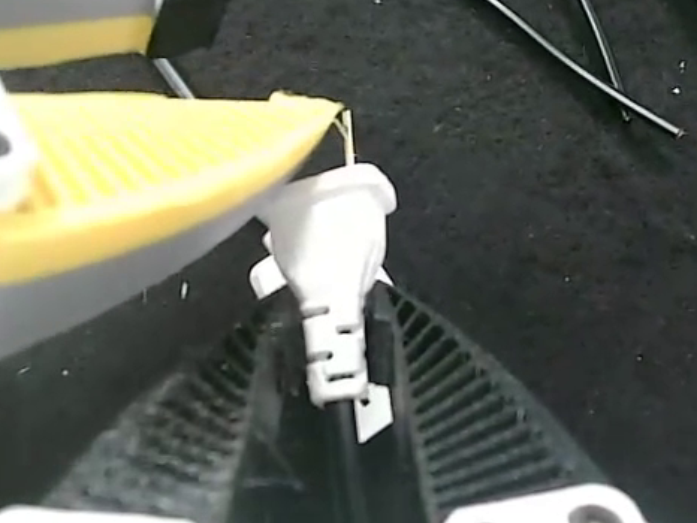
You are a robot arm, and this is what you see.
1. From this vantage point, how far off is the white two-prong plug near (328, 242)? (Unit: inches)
4.6
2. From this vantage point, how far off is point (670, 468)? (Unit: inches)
6.6
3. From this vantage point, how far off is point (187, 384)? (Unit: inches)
3.9
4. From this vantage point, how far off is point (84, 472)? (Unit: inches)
3.3
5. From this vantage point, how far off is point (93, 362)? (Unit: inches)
7.1
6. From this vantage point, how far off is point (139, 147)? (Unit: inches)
3.4
